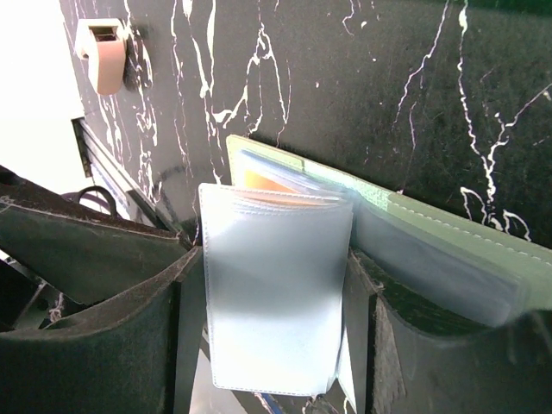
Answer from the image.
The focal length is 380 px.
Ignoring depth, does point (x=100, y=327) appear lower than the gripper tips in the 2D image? Yes.
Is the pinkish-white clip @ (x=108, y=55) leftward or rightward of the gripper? Left, I think.
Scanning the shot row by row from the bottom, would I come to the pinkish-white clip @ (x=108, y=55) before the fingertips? No.
